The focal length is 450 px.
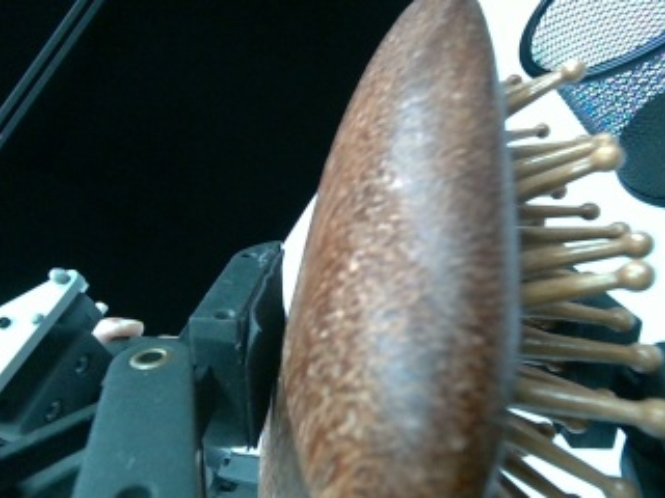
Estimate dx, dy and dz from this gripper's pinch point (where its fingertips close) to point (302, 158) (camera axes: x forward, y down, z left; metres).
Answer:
(1.222, -0.272, 0.101)

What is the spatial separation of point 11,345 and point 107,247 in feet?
3.532

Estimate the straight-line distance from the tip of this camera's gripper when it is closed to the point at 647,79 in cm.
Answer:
12.9

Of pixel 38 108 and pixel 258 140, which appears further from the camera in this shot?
pixel 258 140

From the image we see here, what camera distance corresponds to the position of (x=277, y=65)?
47.81 inches

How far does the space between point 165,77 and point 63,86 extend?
21.4cm

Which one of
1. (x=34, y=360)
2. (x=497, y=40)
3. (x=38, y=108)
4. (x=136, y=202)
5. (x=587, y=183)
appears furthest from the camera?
(x=136, y=202)

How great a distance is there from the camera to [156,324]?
1275 millimetres

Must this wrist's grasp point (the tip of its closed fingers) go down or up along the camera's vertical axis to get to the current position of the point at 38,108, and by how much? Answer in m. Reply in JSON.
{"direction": "up", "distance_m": 0.309}

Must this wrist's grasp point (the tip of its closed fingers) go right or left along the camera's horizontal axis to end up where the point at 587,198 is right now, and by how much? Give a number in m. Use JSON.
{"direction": "right", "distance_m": 0.132}

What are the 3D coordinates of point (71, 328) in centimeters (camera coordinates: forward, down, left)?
(18.8, 3.3, 10.6)

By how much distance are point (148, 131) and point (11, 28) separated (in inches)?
12.38

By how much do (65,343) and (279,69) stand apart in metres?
1.160

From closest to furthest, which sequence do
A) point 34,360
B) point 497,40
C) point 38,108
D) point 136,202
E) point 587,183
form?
point 34,360
point 587,183
point 497,40
point 38,108
point 136,202

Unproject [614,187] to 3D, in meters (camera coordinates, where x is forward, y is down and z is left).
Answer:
(0.240, -0.034, -0.155)

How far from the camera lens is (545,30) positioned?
202mm

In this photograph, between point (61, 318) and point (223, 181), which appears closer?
point (61, 318)

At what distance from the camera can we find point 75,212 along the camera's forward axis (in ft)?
3.574

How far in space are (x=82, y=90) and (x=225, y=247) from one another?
20.31 inches

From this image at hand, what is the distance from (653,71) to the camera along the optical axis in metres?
0.153

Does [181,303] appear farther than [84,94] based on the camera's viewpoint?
Yes

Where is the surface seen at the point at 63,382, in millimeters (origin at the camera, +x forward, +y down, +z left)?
(184, 54, 107)

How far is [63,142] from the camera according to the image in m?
1.032

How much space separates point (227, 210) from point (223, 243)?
98 millimetres

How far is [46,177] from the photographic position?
1038 mm

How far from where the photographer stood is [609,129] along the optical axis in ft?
0.612

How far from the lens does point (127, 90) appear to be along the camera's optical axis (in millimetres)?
1062
